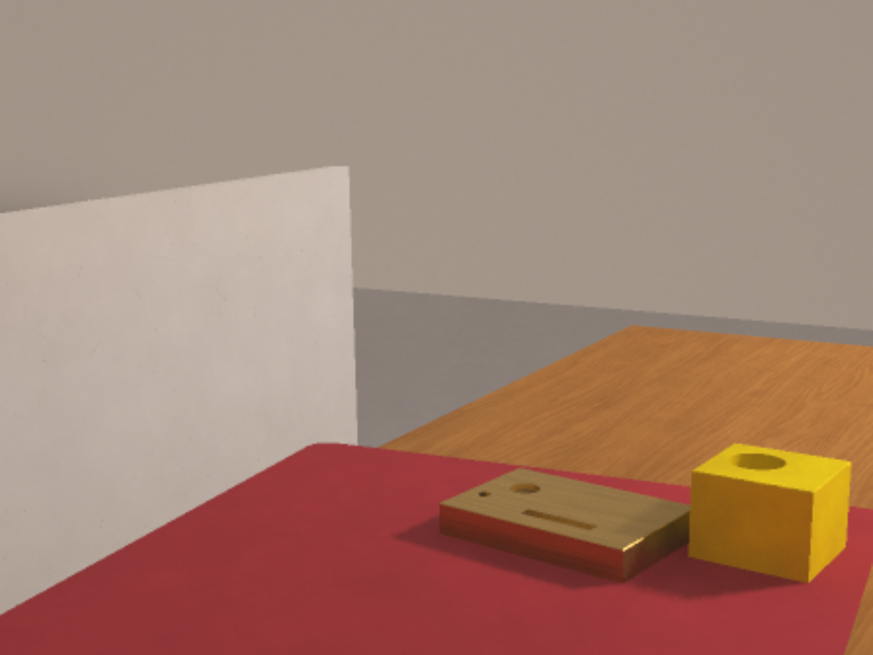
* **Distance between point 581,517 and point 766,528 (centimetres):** 9.2
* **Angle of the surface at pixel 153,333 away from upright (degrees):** 0
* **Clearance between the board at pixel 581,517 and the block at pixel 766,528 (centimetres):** 0.7
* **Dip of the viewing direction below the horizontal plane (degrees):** 12
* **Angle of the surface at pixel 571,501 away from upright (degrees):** 90
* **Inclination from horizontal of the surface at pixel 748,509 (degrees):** 90
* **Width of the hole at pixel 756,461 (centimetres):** 2.8
